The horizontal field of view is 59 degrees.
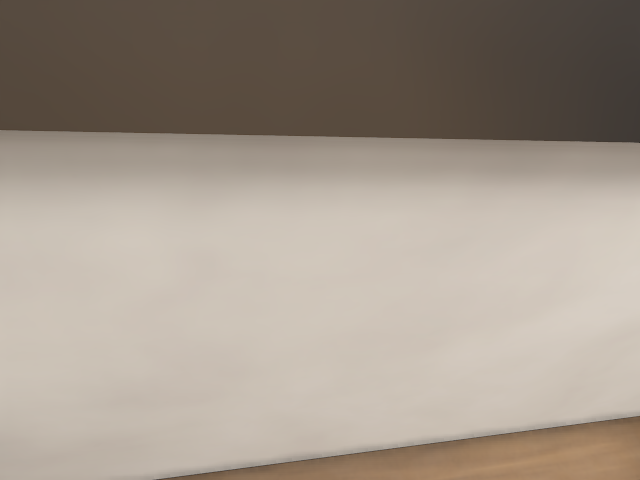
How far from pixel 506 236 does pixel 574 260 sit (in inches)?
4.01

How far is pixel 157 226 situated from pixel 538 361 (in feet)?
1.796

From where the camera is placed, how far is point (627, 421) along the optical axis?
103.4 centimetres

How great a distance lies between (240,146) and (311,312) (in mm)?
220

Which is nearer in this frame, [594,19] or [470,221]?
[594,19]

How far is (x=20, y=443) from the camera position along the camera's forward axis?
0.638 m

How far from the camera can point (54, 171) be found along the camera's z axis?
0.337 meters

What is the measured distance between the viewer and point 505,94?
293 millimetres

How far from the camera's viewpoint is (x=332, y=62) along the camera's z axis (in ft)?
0.847

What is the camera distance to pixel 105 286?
0.436 meters

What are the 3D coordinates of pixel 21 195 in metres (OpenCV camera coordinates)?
(-0.184, -0.027, 0.347)

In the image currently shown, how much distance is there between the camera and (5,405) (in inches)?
22.04

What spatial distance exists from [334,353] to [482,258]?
193mm

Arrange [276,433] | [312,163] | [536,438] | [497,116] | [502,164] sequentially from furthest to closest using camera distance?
[536,438]
[276,433]
[502,164]
[312,163]
[497,116]

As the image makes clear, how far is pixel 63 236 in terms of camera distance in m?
0.383

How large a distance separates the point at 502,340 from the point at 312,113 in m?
0.470

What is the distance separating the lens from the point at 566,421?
3.232ft

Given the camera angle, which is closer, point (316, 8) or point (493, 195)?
point (316, 8)

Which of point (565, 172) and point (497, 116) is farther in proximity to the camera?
point (565, 172)

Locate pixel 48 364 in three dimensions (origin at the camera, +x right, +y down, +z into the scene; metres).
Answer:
(-0.247, 0.113, 0.512)

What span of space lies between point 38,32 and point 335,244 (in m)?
0.270

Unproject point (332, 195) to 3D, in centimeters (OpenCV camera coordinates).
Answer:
(0.9, -3.2, 40.0)

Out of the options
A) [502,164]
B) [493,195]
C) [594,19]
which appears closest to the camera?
[594,19]
